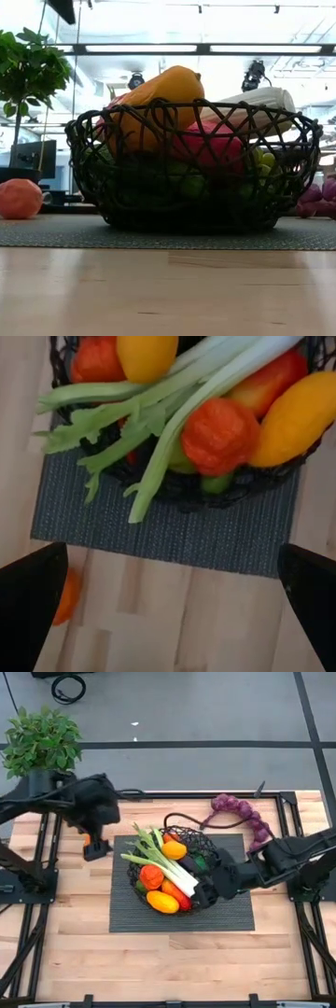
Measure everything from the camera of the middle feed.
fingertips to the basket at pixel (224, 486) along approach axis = 224 millimeters
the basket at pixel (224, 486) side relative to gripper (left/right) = Right
